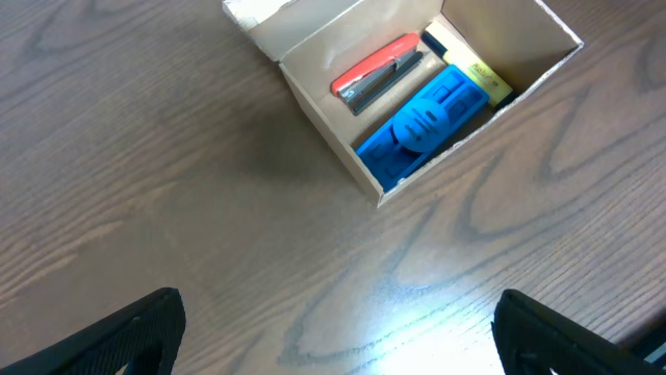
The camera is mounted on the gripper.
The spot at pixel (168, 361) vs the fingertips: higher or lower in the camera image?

lower

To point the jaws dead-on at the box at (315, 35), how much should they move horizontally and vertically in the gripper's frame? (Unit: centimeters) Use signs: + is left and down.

(1.5, -6.3)

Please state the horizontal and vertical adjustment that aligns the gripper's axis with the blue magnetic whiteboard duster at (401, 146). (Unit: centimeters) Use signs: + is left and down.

(-6.2, 3.4)

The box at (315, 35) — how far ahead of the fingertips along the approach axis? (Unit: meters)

0.220

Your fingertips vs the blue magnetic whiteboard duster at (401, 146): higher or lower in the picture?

lower

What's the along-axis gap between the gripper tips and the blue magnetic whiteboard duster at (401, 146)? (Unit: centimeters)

23.7

